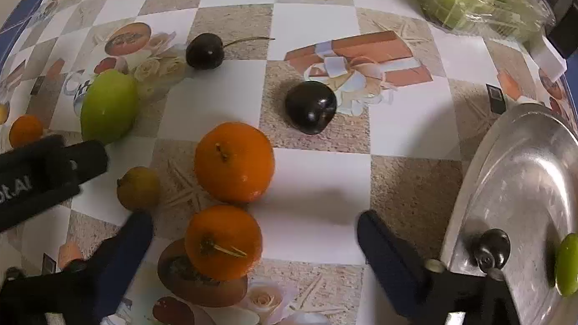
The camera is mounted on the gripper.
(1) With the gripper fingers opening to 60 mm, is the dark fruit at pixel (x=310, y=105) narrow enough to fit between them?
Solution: yes
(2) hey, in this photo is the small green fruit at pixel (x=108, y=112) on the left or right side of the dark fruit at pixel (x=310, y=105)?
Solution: left
